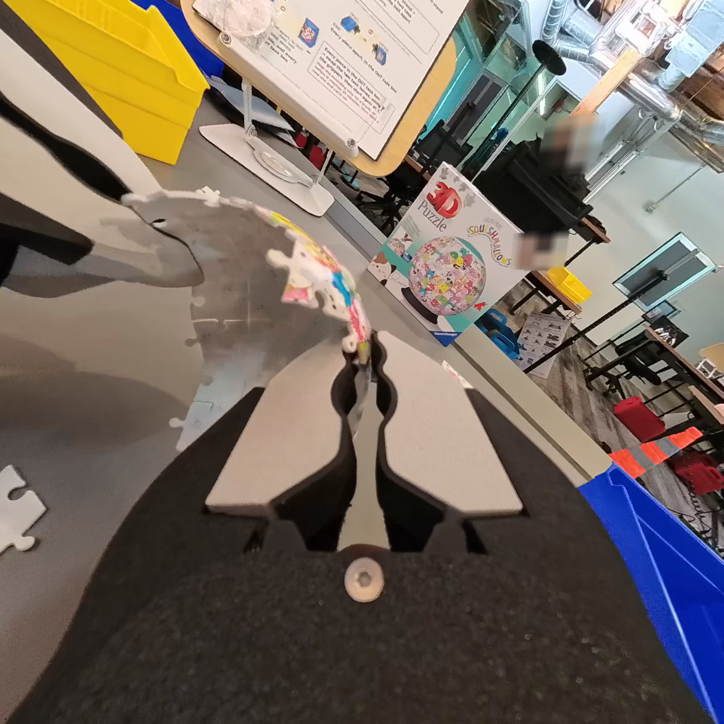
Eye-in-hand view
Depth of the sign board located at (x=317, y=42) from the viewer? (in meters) Depth: 0.436 meters.
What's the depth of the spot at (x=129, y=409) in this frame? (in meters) Close to 0.199 meters.
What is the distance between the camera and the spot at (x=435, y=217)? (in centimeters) It's roughly 46.3 centimeters from the lens.
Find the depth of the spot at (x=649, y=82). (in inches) Around 143.6 inches.
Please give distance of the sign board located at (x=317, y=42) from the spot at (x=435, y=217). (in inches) About 11.2 inches apart.
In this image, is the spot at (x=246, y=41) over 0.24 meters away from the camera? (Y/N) Y
